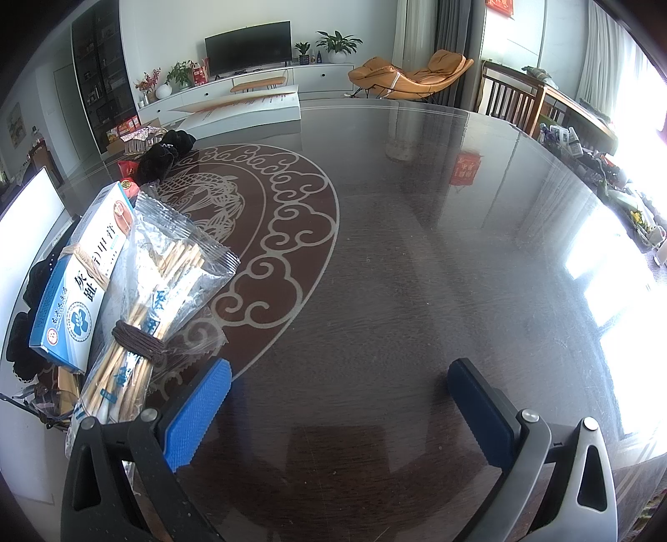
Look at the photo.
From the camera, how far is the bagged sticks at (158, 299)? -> Around 10.3 cm.
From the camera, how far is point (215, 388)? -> Around 9.7 cm.
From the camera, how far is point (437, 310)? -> Around 14.1 cm.
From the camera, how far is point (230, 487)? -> Around 8.7 cm.
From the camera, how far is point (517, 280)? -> Around 15.6 cm.
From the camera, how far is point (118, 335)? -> Around 8.6 cm.
